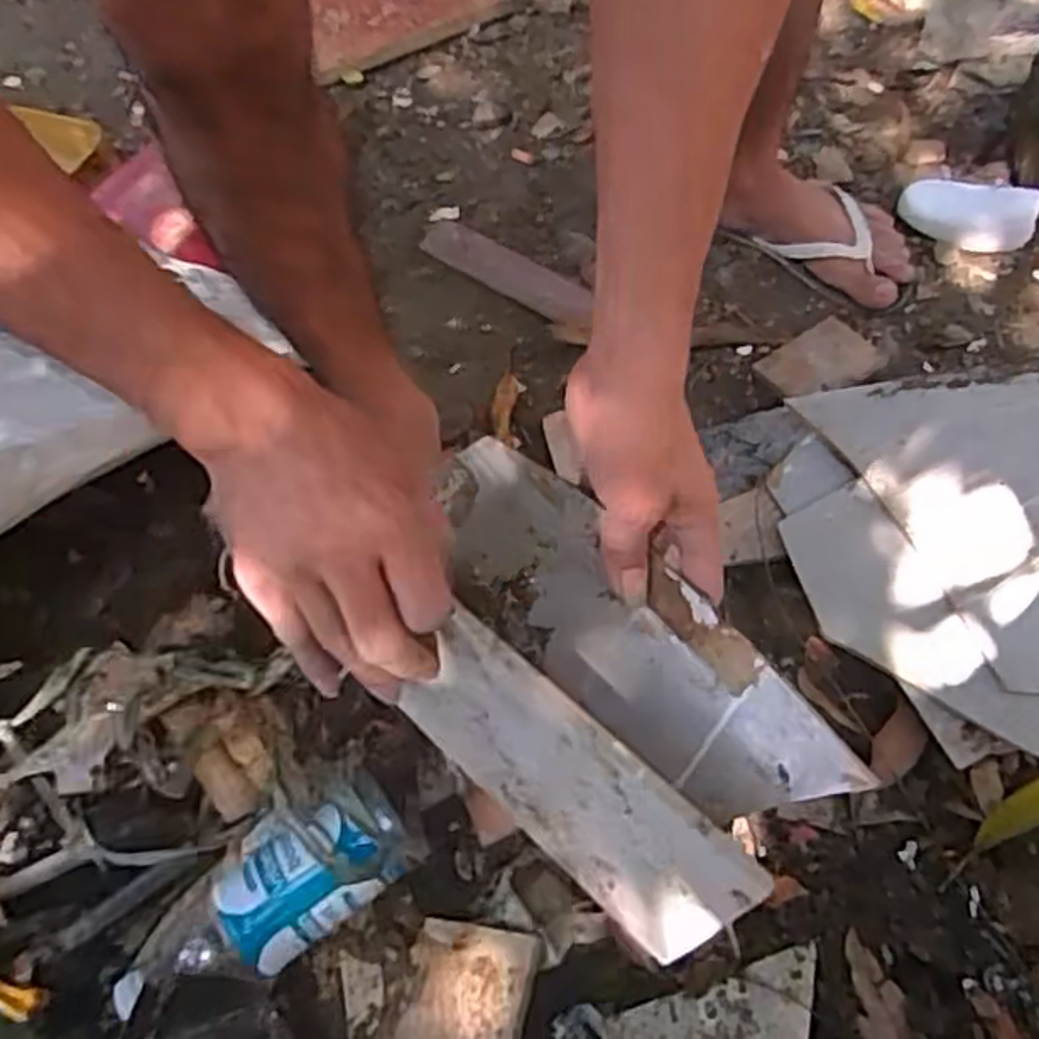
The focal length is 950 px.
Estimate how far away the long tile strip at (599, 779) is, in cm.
47.2
